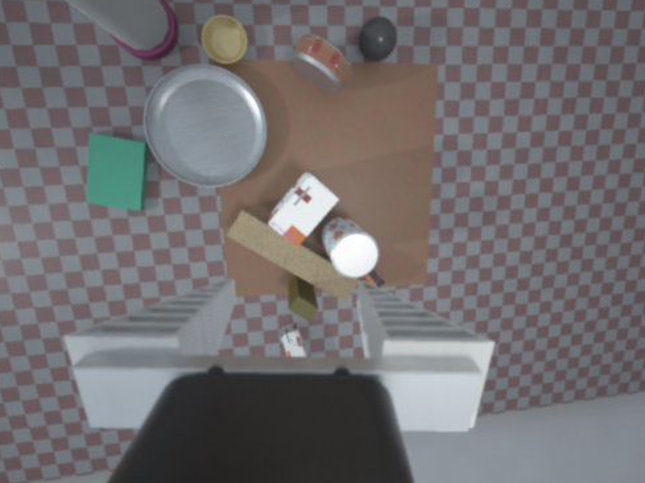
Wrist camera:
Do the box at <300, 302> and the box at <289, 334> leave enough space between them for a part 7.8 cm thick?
no
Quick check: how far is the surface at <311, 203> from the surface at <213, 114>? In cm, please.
about 22.2 cm
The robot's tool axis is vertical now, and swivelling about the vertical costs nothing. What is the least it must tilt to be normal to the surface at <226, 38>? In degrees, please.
about 0°
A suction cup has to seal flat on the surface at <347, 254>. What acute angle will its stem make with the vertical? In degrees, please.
about 0°
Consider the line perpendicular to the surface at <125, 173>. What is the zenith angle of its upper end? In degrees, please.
about 0°
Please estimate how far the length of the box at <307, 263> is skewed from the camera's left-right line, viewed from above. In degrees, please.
about 33°
